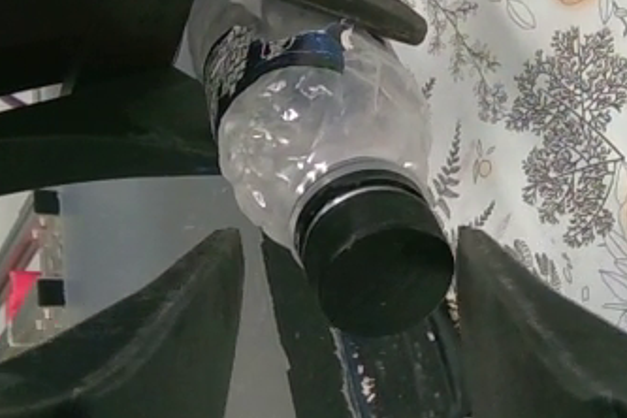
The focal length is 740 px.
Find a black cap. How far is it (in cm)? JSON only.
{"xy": [375, 251], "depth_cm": 14.5}
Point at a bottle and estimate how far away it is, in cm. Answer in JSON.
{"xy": [315, 106], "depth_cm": 16.8}
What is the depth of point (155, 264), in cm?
59.1
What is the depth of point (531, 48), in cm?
30.9
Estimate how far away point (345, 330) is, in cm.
15.3
